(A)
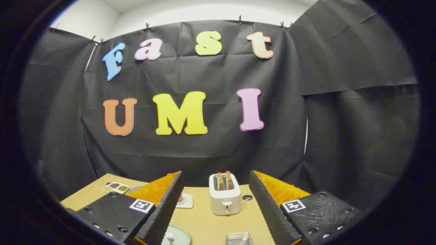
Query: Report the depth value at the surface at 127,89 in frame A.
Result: 800 millimeters
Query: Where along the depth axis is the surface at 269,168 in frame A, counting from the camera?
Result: 860 millimeters
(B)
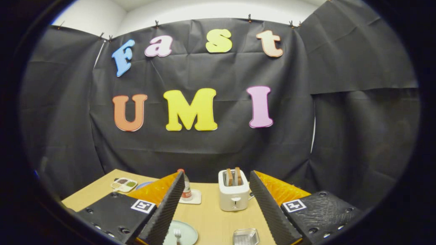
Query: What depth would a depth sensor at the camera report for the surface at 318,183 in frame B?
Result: 636 millimeters
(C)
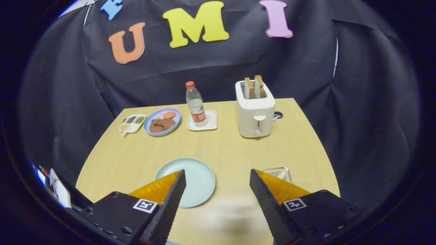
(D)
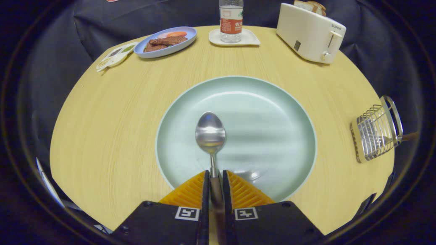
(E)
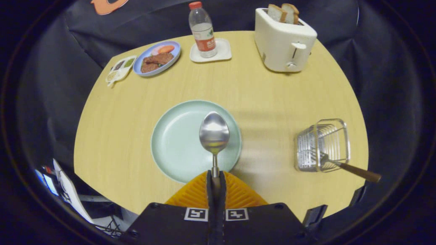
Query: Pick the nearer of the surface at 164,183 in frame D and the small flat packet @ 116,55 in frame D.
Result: the surface at 164,183 in frame D
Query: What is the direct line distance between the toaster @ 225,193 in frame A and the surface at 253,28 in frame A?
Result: 1300 millimeters
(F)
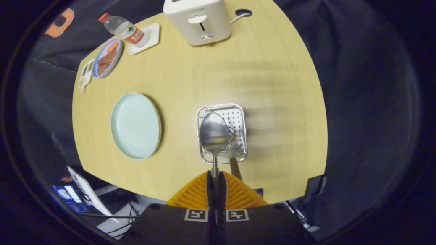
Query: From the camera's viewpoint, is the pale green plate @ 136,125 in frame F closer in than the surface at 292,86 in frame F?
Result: no
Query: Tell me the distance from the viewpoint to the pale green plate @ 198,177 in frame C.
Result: 390 millimeters
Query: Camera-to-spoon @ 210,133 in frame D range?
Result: 165 millimeters
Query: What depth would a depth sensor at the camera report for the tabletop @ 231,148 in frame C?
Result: 489 millimeters
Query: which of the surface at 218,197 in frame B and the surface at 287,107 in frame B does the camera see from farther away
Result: the surface at 287,107 in frame B
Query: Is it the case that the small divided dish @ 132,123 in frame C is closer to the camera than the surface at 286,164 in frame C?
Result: no
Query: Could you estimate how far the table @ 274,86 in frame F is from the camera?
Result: 290 millimeters
